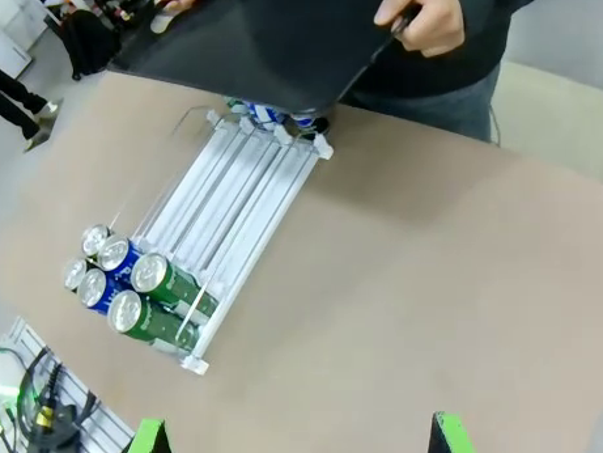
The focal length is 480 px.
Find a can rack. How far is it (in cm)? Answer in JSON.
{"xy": [212, 221], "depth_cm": 71.7}
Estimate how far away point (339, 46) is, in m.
0.460
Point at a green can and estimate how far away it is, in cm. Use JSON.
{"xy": [136, 316], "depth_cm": 52.7}
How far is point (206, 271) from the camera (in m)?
0.683
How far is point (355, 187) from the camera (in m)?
0.659
